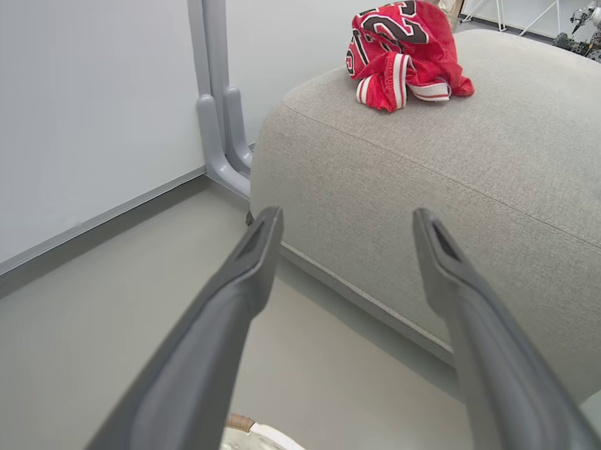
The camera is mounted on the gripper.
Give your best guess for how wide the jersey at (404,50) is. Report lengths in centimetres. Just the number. 15.5
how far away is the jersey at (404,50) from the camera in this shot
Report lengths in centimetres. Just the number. 41.3
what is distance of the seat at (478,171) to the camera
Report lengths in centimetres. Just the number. 36.3
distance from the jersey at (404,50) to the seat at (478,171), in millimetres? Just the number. 181
